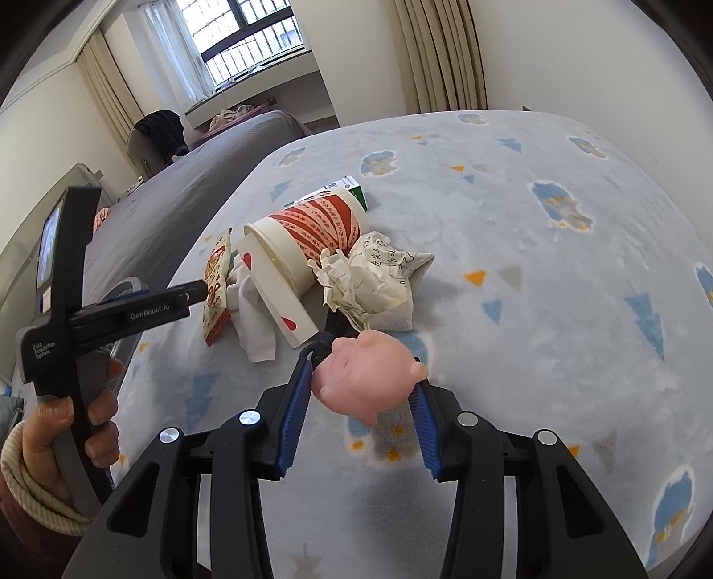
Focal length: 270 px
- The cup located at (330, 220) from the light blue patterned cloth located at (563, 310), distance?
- 174mm
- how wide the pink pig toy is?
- 38mm
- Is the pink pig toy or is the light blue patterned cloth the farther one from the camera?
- The light blue patterned cloth
